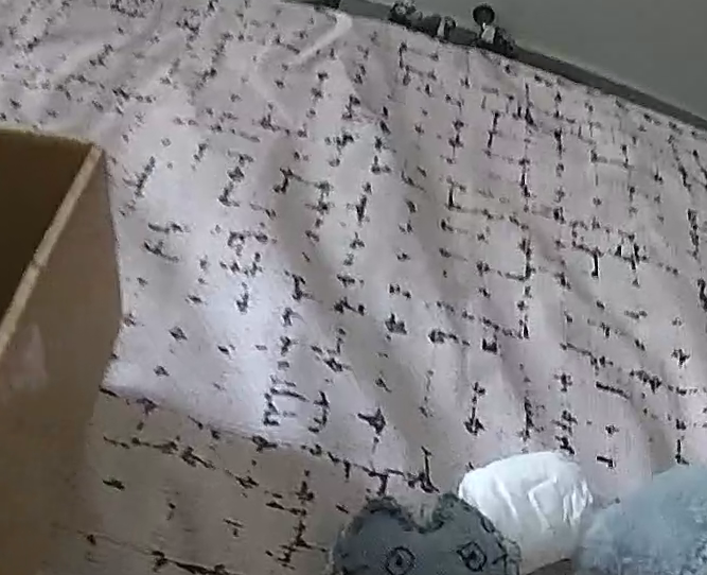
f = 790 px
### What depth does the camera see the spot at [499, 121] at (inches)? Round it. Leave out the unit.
18

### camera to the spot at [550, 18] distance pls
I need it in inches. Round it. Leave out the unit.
54

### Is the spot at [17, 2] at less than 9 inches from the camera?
No.

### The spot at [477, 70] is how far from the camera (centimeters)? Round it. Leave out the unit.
49

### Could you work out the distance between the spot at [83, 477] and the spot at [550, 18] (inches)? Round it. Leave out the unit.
53

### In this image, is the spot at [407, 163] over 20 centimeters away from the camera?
Yes.

